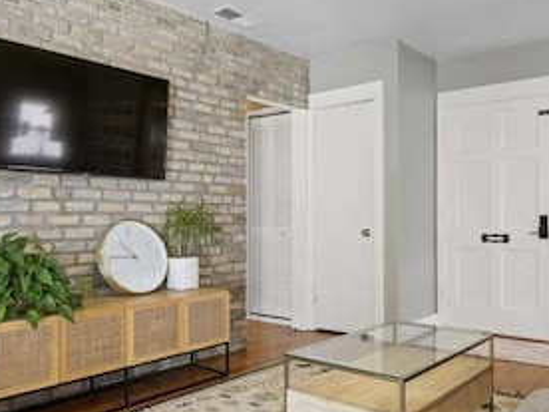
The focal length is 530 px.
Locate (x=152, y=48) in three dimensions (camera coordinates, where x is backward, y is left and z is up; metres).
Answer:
(-3.57, 0.79, 1.02)

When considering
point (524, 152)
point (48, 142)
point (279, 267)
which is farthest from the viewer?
point (279, 267)

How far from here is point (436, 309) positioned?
4.76 meters

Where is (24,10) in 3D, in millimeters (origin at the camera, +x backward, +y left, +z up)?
(-2958, 1331, 1041)

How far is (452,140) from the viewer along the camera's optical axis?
474cm

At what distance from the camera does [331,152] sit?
4.81 metres

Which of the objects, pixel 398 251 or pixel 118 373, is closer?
pixel 118 373

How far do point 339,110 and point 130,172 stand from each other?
209 centimetres

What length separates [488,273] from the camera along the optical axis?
4.50 m

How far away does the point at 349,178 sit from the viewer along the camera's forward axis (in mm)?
4675

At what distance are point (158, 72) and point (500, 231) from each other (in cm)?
300

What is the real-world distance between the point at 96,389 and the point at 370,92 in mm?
3081

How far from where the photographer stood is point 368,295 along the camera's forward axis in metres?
4.49

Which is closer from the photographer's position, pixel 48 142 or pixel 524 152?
pixel 48 142

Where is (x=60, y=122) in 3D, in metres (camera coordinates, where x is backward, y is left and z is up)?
(-3.06, 1.19, 0.46)

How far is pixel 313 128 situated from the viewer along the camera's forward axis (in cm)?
490

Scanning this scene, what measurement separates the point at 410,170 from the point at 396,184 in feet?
0.78

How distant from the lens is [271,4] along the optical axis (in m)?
3.69

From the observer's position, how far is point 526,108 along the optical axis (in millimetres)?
4324

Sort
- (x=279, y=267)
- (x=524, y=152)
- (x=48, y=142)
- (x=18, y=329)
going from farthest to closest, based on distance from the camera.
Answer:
(x=279, y=267) → (x=524, y=152) → (x=48, y=142) → (x=18, y=329)

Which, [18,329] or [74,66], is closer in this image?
[18,329]

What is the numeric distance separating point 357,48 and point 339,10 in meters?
0.87

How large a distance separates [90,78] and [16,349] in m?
1.58
